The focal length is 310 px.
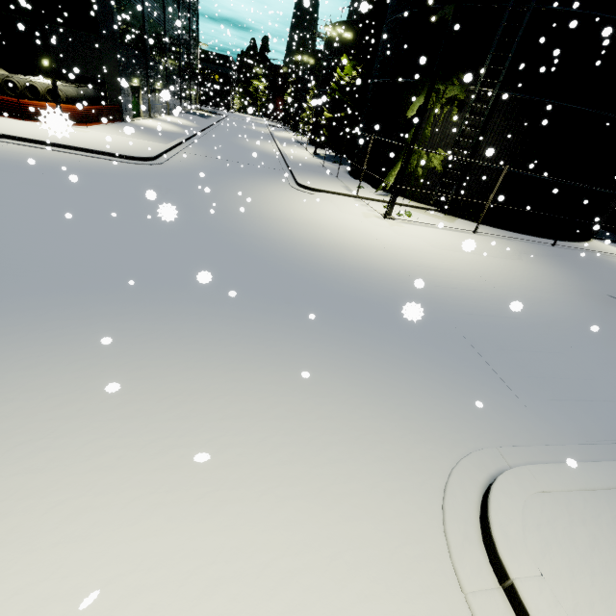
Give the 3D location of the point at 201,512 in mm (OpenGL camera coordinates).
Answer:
(-1062, -2043, -3076)

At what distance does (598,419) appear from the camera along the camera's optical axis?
5461 mm

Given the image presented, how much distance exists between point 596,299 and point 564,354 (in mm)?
5774

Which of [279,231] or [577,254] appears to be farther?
[577,254]

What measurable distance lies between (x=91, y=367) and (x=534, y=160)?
20.4m

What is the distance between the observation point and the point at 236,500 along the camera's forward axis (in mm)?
3232

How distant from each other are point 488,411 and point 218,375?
440 cm

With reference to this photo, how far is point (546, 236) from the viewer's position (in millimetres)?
17844

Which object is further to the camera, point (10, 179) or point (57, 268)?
point (10, 179)

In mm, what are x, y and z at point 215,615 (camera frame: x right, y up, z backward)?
(-749, -2479, -2482)

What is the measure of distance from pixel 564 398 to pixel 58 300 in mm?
9316

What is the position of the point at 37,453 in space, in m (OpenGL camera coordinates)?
(-2.85, -1.53, -3.24)

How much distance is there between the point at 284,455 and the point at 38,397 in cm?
310

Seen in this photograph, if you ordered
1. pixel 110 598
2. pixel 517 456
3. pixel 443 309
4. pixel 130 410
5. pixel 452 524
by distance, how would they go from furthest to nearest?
pixel 443 309, pixel 517 456, pixel 130 410, pixel 452 524, pixel 110 598

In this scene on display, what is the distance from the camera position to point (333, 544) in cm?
306

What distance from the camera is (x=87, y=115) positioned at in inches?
762

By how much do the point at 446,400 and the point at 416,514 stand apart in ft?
6.92

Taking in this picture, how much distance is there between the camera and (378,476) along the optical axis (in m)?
3.74

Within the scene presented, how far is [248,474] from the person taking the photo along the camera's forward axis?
137 inches

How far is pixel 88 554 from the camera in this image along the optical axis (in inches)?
104

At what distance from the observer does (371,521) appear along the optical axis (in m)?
3.31

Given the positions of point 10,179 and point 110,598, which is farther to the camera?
point 10,179

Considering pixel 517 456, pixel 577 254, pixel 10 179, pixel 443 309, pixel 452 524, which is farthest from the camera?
pixel 577 254
